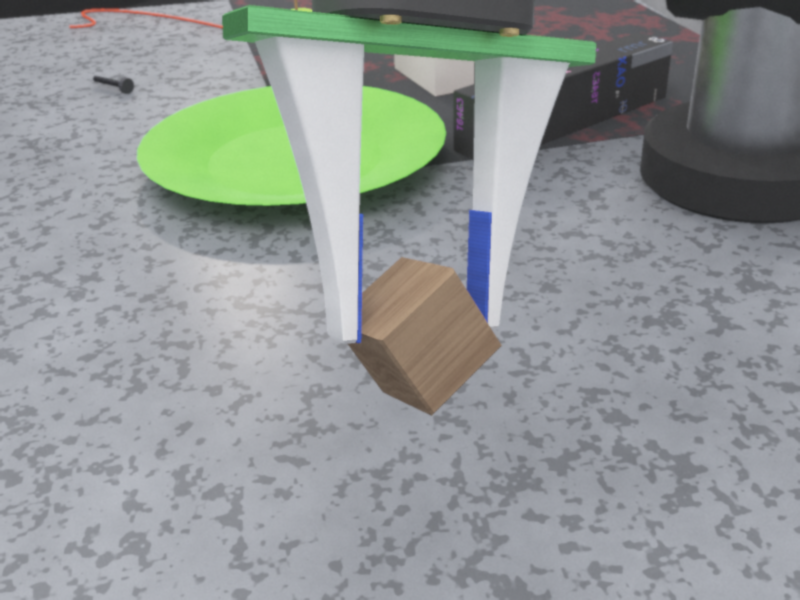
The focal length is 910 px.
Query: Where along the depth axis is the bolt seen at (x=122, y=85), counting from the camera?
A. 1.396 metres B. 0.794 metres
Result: B
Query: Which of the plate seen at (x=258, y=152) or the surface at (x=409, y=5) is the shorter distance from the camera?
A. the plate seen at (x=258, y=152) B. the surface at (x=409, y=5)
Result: B
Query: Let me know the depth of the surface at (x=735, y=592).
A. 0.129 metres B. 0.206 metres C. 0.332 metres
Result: C
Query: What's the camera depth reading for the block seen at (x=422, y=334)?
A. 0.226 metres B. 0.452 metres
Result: A
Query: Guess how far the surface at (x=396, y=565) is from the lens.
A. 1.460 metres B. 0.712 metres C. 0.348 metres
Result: C
